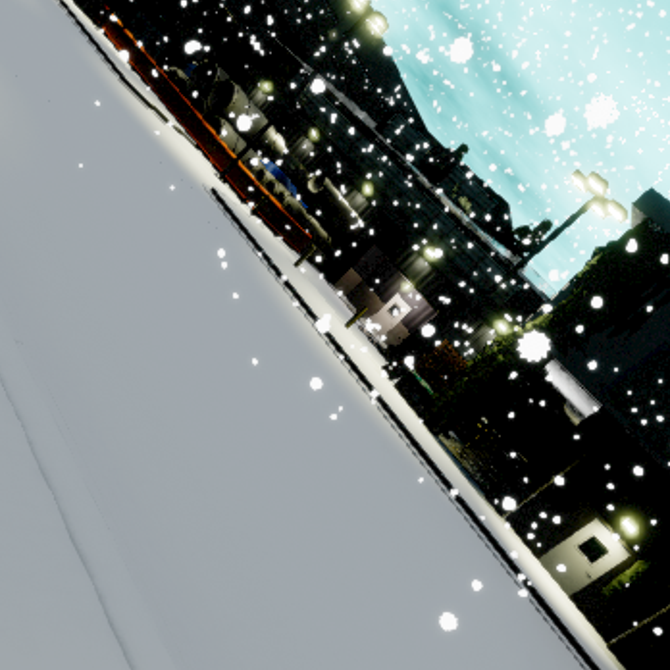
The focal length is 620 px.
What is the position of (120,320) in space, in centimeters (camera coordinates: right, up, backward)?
(-287, 16, -807)

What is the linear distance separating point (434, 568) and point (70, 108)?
13856mm

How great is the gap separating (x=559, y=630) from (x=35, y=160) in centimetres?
1636

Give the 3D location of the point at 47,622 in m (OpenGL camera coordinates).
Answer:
(-1.61, -1.60, -3.09)

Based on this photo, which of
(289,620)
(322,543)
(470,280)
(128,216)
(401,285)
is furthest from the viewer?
(401,285)

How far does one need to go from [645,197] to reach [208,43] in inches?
1362

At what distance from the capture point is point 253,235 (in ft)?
79.0

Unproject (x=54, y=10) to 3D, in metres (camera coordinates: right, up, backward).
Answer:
(-12.86, 14.45, -29.49)

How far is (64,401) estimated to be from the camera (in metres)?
5.48

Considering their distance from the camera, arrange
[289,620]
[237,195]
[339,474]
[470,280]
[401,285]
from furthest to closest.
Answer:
[401,285]
[470,280]
[237,195]
[339,474]
[289,620]

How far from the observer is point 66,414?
17.5ft

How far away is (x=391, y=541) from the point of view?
33.9ft

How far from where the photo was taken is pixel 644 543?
793 inches

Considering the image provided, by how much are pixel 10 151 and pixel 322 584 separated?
8.05 metres

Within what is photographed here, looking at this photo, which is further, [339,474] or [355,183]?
[355,183]

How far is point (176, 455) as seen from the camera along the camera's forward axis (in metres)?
6.44

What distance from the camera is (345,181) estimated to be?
40147mm

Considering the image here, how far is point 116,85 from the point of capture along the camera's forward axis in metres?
27.2

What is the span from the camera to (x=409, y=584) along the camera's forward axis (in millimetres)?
9398

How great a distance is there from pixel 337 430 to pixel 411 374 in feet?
38.4

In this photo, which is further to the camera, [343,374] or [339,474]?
[343,374]

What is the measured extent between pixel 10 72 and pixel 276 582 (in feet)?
42.0

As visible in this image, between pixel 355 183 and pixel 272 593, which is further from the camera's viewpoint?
pixel 355 183
